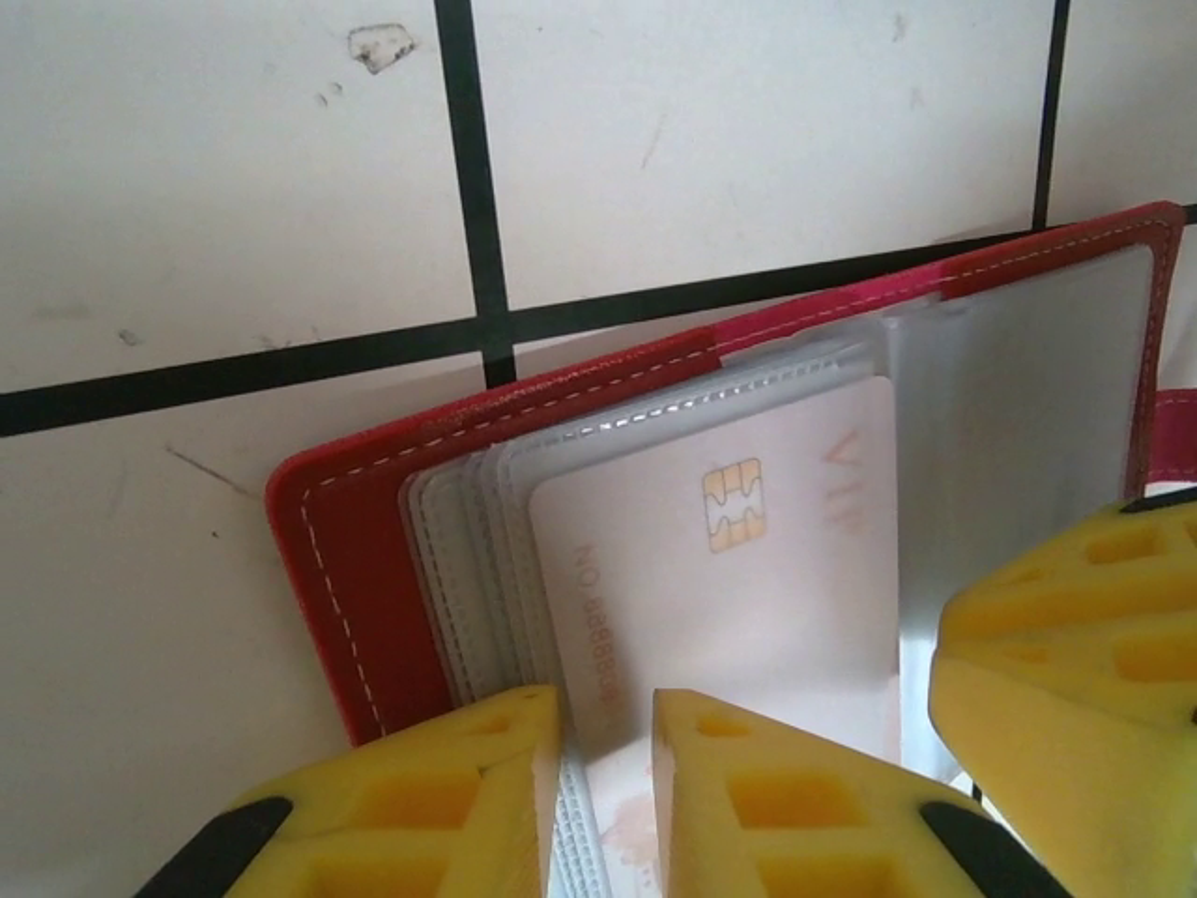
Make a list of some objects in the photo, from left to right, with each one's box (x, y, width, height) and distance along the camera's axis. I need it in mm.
- red card holder: [266, 204, 931, 539]; 79 mm
- white VIP card: [473, 339, 402, 344]; 82 mm
- white VIP card: [529, 376, 371, 520]; 97 mm

